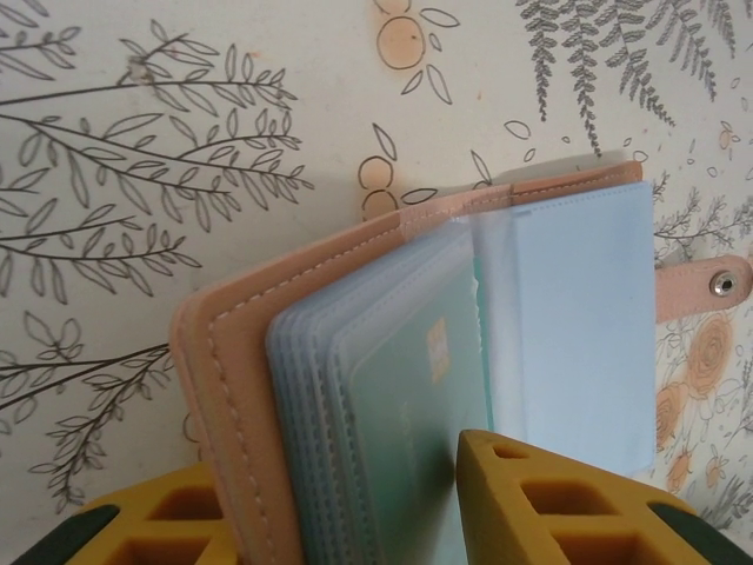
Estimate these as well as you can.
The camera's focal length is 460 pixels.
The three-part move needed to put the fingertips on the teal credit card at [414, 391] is 0.01 m right, 0.02 m up and 0.01 m back.
